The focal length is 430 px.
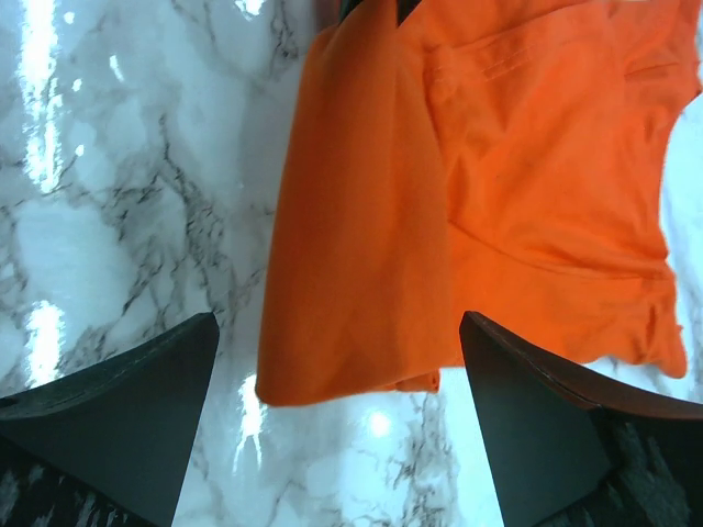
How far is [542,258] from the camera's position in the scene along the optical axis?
0.253 meters

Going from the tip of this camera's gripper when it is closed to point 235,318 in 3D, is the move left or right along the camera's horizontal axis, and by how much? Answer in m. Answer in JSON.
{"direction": "left", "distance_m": 0.048}

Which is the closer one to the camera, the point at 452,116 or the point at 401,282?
the point at 401,282

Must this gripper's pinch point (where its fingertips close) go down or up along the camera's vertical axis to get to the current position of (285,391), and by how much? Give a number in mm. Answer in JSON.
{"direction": "down", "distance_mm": 22}

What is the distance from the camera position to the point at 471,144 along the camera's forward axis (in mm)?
228

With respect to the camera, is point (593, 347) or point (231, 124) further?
point (593, 347)

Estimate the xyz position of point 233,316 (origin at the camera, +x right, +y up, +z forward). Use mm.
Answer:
(-55, -23, 195)

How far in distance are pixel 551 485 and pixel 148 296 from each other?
0.161m

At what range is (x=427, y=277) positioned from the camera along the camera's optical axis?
16.7cm

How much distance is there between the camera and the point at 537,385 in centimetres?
8.8

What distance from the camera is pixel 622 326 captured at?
282 millimetres

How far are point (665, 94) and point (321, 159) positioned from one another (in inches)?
10.87

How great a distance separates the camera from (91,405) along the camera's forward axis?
8.0cm

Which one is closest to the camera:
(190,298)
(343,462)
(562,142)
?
(190,298)

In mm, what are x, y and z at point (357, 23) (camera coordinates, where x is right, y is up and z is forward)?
(1, 84, 148)

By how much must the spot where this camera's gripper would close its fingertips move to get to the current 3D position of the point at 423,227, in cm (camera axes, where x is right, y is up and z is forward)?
(3.3, 3.5, 2.1)

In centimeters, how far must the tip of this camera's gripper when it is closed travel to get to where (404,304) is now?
2.7

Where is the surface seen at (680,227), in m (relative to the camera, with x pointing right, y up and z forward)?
(0.248, 0.029, 0.324)

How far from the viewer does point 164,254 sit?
0.598ft

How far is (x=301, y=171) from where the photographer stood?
14.9 centimetres

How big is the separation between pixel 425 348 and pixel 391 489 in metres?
0.113

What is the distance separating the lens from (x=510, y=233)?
0.243 metres

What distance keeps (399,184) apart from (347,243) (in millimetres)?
37

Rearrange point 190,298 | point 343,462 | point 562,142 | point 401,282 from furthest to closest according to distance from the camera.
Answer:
point 562,142, point 343,462, point 190,298, point 401,282

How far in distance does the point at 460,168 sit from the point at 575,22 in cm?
11.8

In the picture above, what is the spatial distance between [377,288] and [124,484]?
0.094 metres
